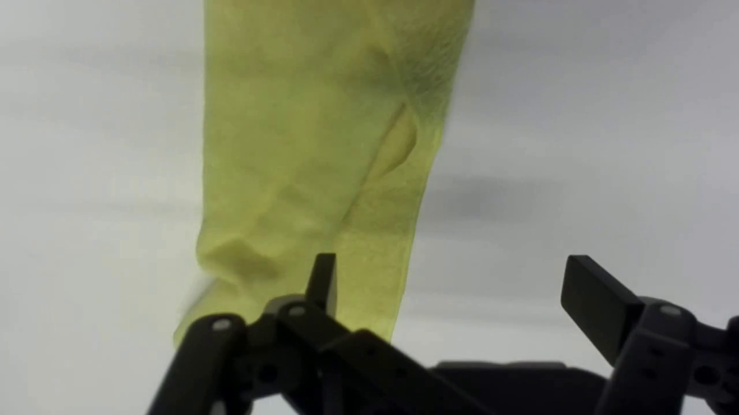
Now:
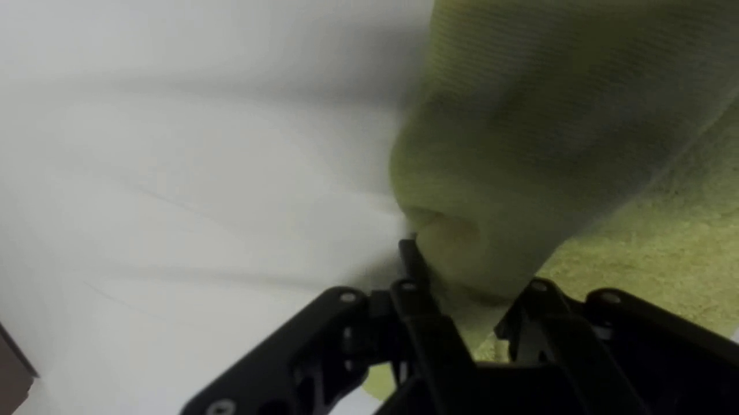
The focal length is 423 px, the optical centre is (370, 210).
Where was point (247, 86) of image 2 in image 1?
[96, 189]
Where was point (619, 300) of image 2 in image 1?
on the gripper
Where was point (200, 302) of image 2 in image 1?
[69, 314]
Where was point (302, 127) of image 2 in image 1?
[132, 210]
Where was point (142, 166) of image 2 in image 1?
[24, 230]
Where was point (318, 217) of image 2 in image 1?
[149, 257]
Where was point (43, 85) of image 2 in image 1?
out of view
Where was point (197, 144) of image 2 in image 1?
[64, 218]
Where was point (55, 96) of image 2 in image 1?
out of view
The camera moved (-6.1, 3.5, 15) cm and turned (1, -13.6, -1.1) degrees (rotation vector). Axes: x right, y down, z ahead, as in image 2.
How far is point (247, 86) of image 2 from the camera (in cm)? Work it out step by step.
Same point in image 1: (96, 189)
Lens distortion: small
With the camera's turn undone = (96, 189) rotated by (-1, 13.6, 1.1) degrees = (222, 195)
Disparity in y = 195 − 86 = 109 px
Pixels from centre = 195 − 210 = -15 px
Depth = (focal length × move down − pixels from centre × move ahead) ÷ disparity = (423 × 3.5 − (-15) × 15) ÷ 109 = (1480.5 − (-225)) ÷ 109 = 1705.5 ÷ 109 = 15.6 cm
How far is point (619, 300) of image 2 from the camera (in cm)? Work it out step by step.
Same point in image 1: it moves with the camera, so can't triangulate
Depth ≈ 11.8 cm
